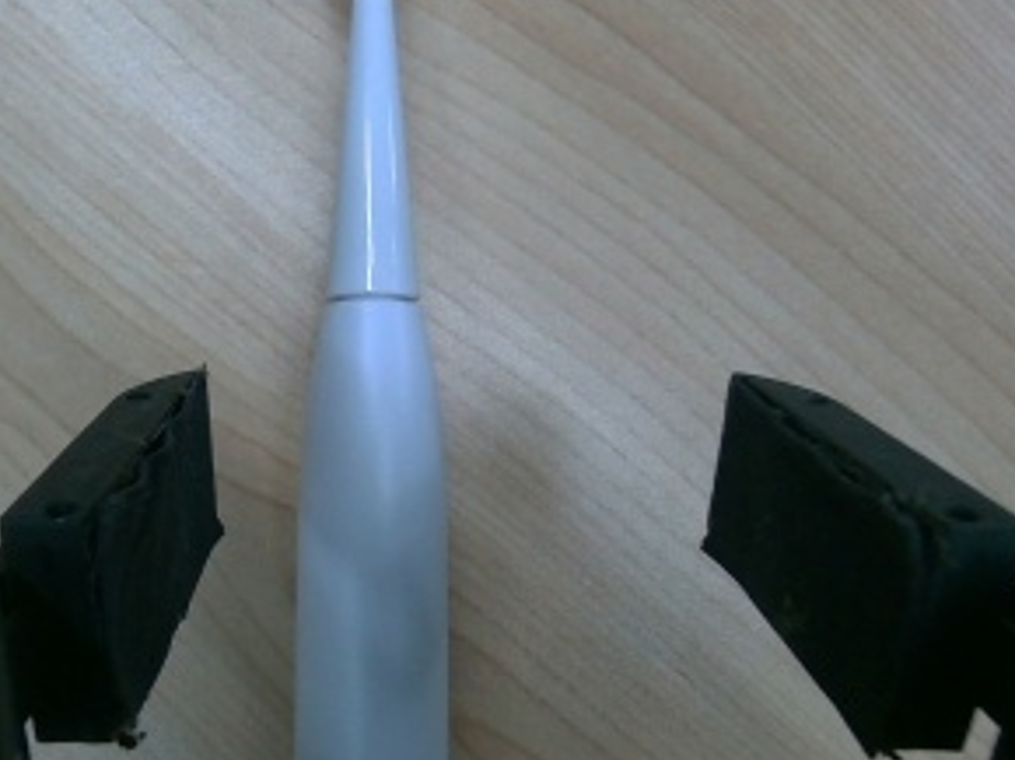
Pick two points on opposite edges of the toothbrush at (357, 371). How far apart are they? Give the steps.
True size: about 1.9 cm
Endpoints: (316, 371), (432, 371)
Apparent size = 432 - 316 = 116 px
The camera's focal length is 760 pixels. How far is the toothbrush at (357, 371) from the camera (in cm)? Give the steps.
Distance from the camera = focal length * true size / apparent size = 760 * 1.9 / 116 = 12.4 cm
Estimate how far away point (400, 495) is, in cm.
12.0
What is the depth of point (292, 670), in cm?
13.6
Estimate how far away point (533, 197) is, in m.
0.14
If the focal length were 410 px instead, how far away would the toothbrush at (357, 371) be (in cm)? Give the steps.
Distance from the camera = focal length * true size / apparent size = 410 * 1.9 / 116 = 6.7 cm
